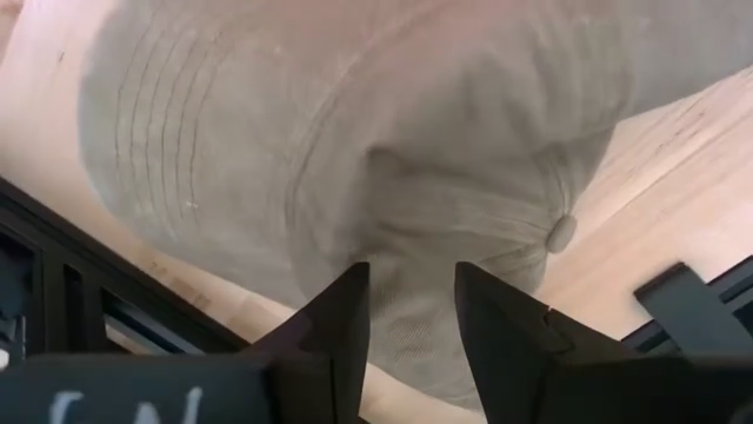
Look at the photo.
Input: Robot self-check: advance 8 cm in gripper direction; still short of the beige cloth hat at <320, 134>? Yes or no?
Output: no
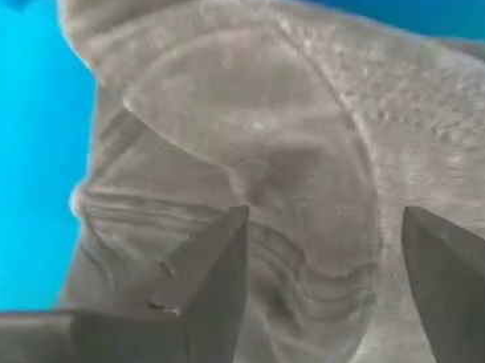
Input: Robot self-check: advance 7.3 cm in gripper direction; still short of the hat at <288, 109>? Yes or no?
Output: no
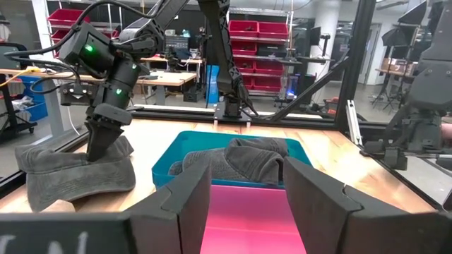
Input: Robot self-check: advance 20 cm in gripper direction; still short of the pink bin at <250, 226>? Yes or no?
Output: no
